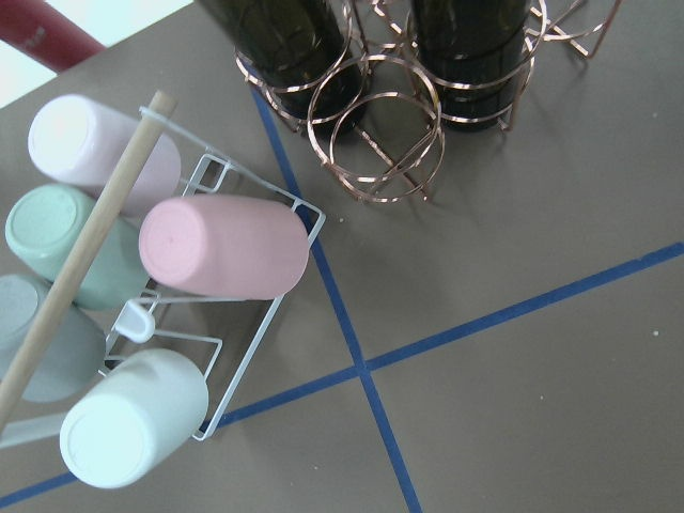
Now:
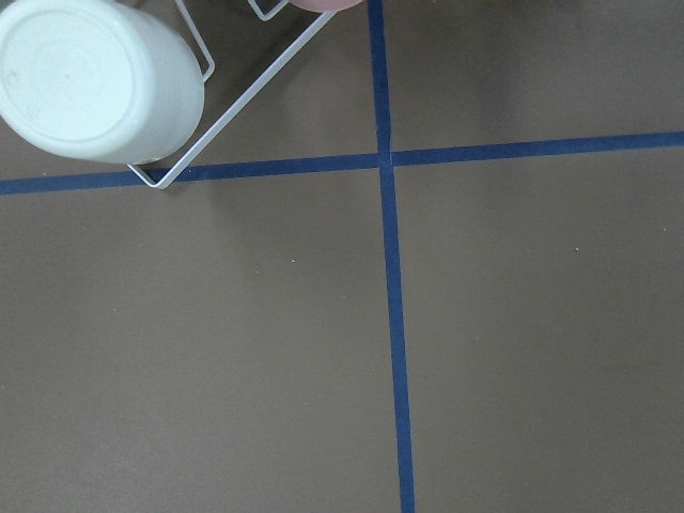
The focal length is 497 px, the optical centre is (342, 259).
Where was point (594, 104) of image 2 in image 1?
[511, 276]
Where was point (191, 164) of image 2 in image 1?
[225, 412]
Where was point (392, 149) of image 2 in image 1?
[364, 358]
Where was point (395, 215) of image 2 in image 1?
[383, 410]
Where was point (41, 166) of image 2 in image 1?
hidden
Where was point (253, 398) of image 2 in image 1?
out of view
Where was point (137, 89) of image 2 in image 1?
[145, 437]
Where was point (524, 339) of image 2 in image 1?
[525, 489]
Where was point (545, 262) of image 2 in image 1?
[518, 416]
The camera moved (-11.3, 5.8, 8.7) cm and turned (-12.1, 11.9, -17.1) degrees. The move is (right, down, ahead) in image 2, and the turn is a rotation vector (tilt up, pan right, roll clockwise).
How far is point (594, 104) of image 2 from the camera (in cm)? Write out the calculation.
Match in image 1: (511, 276)
Lens distortion: small
Corrected for the turn = (511, 276) rotated by (12.1, -11.9, 17.1) degrees = (407, 205)
Disparity in x = 407 − 594 = -187 px
Pixels from centre = 407 − 342 = 65 px
Depth = (focal length × move right − pixels from centre × move ahead) ÷ disparity = (497 × (-11.3) − 65 × 8.7) ÷ (-187) = (-5616.1 − 565.5) ÷ (-187) = -6181.6 ÷ (-187) = 33.1 cm
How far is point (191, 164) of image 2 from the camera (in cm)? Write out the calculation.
Match in image 1: (225, 412)
Lens distortion: small
Corrected for the turn = (225, 412) rotated by (12.1, -11.9, 17.1) degrees = (89, 253)
Disparity in x = 89 − 191 = -102 px
Pixels from centre = 89 − 342 = -253 px
Depth = (focal length × move right − pixels from centre × move ahead) ÷ disparity = (497 × (-11.3) − (-253) × 8.7) ÷ (-102) = (-5616.1 − (-2201.1)) ÷ (-102) = -3415 ÷ (-102) = 33.5 cm
